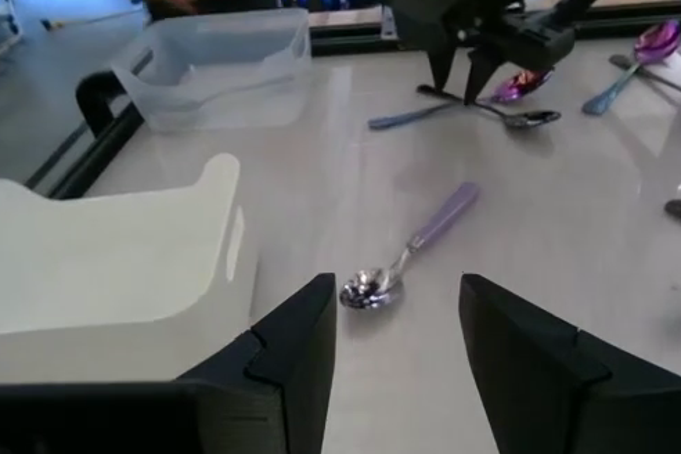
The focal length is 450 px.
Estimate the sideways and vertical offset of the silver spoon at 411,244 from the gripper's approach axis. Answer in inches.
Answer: Shift 1.2 in right and 3.1 in down.
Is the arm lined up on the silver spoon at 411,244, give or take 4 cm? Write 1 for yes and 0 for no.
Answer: 0
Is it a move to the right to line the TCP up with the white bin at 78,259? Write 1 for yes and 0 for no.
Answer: 0
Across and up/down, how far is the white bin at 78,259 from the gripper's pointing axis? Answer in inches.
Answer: It's 9.1 in left and 3.8 in down in the gripper's frame.
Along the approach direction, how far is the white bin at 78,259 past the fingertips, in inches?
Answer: About 8.7 in, forward only.
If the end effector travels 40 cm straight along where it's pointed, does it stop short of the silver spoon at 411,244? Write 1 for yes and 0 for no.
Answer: 0
